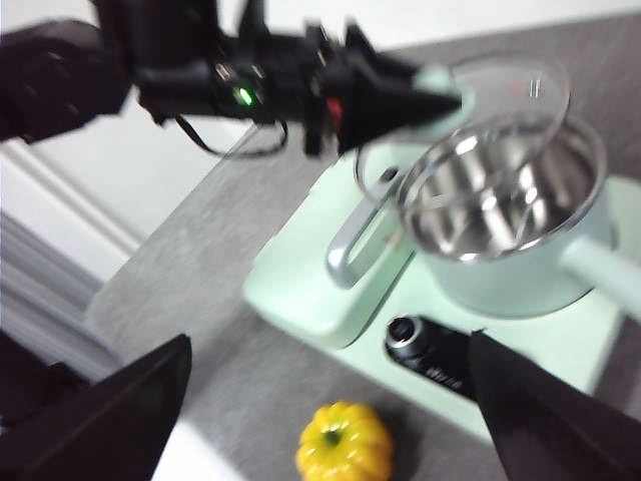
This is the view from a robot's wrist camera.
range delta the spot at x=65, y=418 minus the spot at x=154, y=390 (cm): -2
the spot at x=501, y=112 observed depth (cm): 39
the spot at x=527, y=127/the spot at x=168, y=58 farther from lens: spot at x=527, y=127
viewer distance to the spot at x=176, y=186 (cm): 157
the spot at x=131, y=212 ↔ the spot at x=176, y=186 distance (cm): 17
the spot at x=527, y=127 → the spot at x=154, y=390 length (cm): 35
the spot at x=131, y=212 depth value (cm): 151
